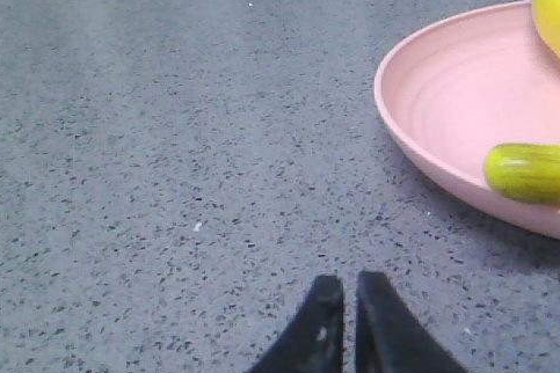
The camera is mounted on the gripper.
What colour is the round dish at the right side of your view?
The dish is pink.

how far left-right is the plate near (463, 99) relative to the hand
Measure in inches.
Right 2.4 inches

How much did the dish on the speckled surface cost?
Can't tell from the photo.

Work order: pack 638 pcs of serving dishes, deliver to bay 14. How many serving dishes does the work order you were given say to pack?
638 pcs

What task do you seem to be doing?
Possibly picking or placing items on a dish.

